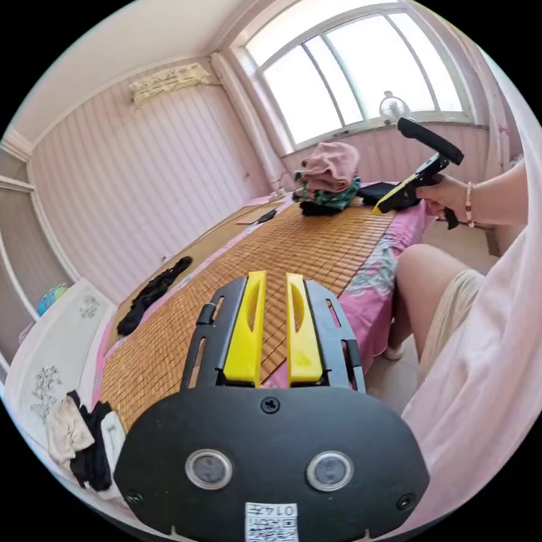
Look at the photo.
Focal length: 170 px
- the spot at <315, 211> camera range: 99.9 centimetres
- long black garment pixel: <154, 293>
- the bamboo mat located at <287, 242> range from camera: 91.8 centimetres
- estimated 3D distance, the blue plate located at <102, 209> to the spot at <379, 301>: Not in view
